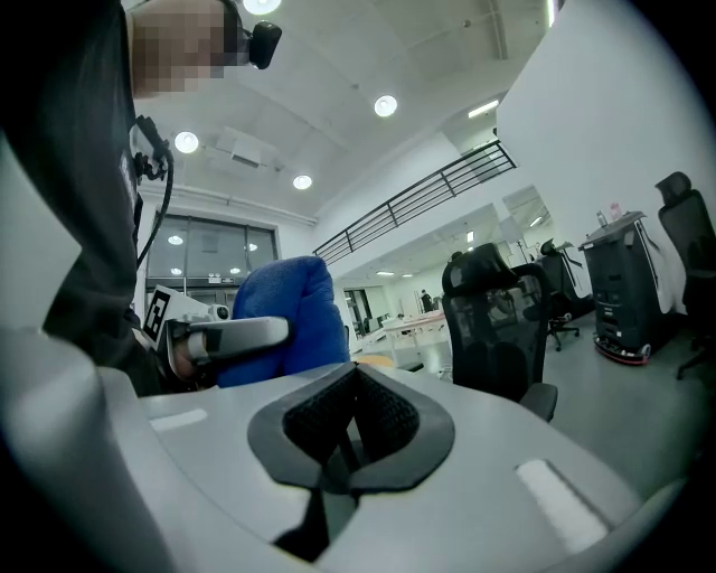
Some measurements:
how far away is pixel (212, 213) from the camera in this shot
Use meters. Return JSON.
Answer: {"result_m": 3.518}
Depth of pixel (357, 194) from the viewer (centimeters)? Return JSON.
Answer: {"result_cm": 486.7}
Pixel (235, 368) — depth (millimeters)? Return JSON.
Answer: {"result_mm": 115}
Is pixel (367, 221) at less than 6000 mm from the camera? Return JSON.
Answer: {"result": true}
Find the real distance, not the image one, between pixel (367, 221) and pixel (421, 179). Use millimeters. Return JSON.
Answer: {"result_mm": 1794}
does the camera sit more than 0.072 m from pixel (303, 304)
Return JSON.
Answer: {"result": true}
